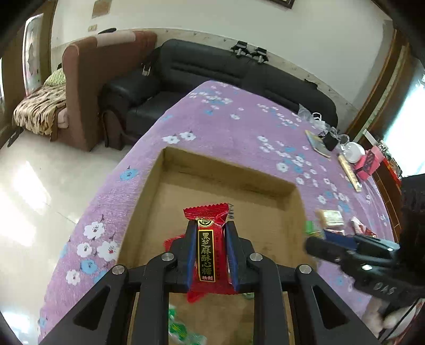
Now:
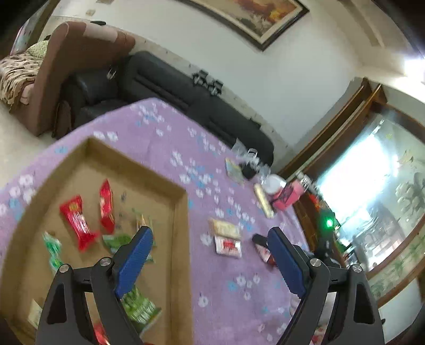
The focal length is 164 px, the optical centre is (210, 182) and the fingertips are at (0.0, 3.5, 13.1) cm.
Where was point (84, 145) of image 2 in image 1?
[160, 158]
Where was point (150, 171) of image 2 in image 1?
[248, 170]
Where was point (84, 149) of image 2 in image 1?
[161, 162]
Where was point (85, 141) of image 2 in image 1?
[161, 153]
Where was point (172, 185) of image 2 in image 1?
[278, 180]
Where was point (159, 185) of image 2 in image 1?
[262, 184]
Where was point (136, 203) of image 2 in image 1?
[245, 214]
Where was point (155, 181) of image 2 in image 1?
[257, 180]
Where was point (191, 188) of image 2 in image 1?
[291, 177]
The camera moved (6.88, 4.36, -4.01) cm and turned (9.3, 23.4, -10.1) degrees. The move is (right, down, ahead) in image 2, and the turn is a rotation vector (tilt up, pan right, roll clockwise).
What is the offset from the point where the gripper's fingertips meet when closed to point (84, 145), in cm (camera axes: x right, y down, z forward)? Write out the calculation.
Same point in image 1: (160, 158)
Lens distortion: too large to triangulate
Depth ~ 19.6 cm
Right of the camera ~ -19.9 cm
Down from the camera ~ -5.9 cm
Offset = (right, down, depth) - fingertips = (-19.9, -5.9, 19.6) - (0.0, 3.5, 13.1) = (-19.9, -9.4, 6.5) cm
If I closed now, would that point be between the fingertips? no
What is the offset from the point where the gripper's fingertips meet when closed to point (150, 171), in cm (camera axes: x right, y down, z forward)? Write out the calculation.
Same point in image 1: (248, 170)
Lens distortion: too large to triangulate
Depth ~ 25.9 cm
Right of the camera ~ -10.0 cm
Down from the camera ~ -1.9 cm
Offset = (right, down, depth) - fingertips = (-10.0, -1.9, 25.9) - (0.0, 3.5, 13.1) = (-10.0, -5.4, 12.8) cm
If I closed now, would that point be between the fingertips? no
